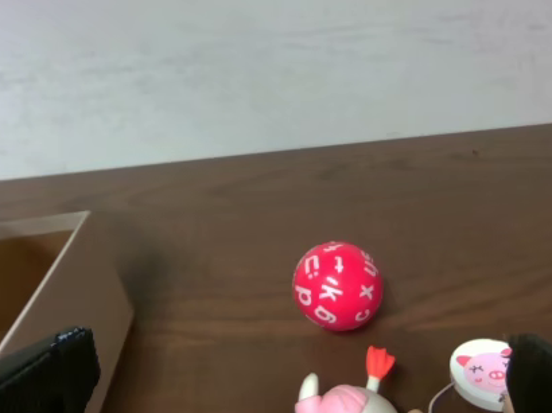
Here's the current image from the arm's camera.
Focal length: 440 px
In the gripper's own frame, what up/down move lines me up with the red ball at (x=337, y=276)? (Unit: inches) 3.5 inches down
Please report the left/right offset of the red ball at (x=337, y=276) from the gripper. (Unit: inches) 1.0 inches right
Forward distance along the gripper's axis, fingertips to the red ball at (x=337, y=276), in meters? 0.168 meters
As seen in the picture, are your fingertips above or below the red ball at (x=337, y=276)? below
